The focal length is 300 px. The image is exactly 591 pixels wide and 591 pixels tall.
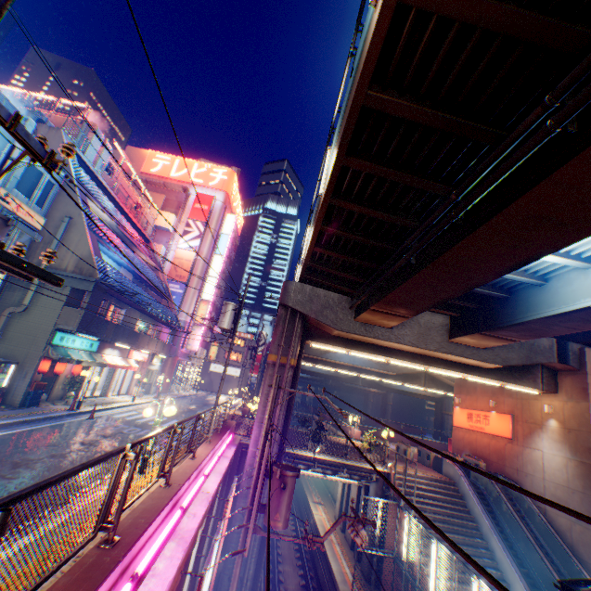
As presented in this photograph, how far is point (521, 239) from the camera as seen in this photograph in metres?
6.87

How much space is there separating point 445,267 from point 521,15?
18.8ft

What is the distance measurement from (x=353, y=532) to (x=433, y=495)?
35.6 ft

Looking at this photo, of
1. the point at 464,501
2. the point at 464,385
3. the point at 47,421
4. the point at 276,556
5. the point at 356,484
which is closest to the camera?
the point at 47,421

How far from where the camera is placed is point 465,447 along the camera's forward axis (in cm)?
2441

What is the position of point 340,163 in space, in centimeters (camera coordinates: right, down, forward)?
(119, -344, 776)

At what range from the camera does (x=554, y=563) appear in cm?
1538

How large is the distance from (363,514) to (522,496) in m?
15.7

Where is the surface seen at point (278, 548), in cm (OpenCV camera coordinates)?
(-116, 1778, 2079)

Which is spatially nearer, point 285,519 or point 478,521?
point 285,519

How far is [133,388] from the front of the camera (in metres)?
27.8

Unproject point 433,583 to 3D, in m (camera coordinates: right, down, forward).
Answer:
(5.61, 11.65, 12.01)

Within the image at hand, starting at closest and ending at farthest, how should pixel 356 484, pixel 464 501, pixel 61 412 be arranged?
1. pixel 61 412
2. pixel 464 501
3. pixel 356 484

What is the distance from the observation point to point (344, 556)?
1941cm

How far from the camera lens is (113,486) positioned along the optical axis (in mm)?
4356

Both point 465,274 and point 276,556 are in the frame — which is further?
point 276,556

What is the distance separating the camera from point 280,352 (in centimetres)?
1584

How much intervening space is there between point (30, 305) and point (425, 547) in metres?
23.1

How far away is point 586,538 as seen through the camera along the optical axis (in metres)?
14.6

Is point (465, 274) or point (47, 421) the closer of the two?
point (465, 274)

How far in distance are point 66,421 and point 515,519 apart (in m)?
24.0

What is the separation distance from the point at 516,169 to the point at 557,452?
1913 centimetres

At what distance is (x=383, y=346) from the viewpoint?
57.8 ft
